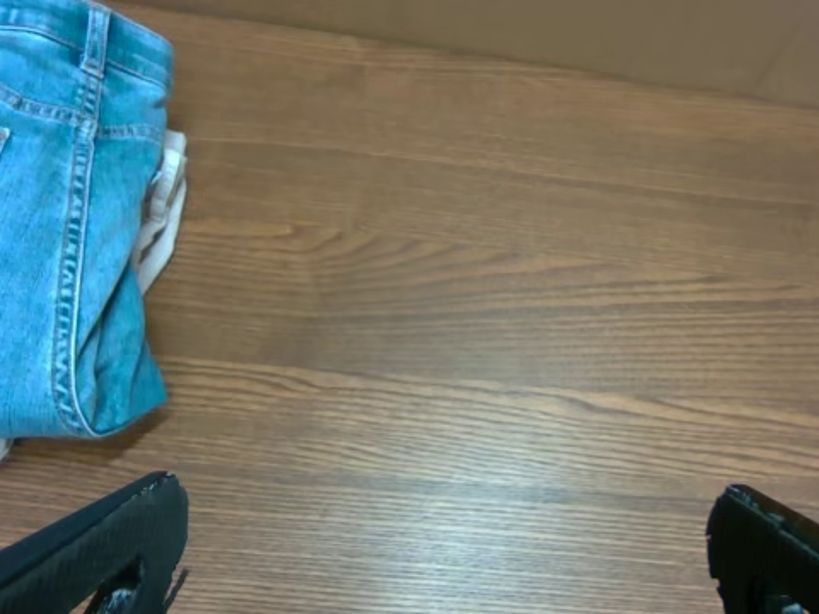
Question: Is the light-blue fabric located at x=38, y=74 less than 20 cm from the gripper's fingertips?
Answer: no

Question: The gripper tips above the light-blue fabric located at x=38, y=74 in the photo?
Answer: no

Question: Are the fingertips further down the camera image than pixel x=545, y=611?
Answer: no

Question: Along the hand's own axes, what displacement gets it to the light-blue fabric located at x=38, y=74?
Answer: 25.9 cm to the left, 5.3 cm up and 30.1 cm forward

